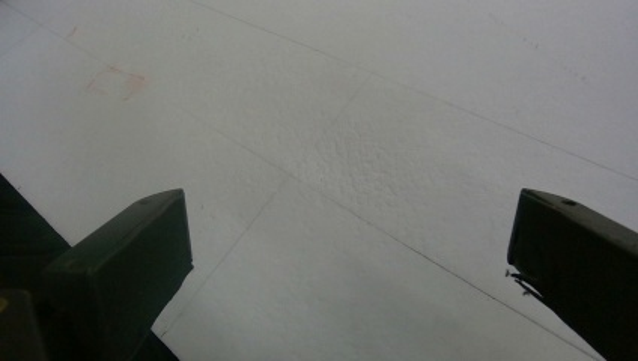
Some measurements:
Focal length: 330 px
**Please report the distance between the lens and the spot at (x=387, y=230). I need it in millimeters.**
About 174mm from the camera.

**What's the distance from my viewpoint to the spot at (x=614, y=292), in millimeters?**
I'd say 64mm.

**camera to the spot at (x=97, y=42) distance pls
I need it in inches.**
The camera is 11.1in from the spot at (x=97, y=42).

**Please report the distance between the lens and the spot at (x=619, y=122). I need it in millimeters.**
Maybe 184mm.

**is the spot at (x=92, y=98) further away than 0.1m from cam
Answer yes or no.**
Yes.

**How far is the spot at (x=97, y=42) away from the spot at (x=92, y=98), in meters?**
It's about 0.067m.

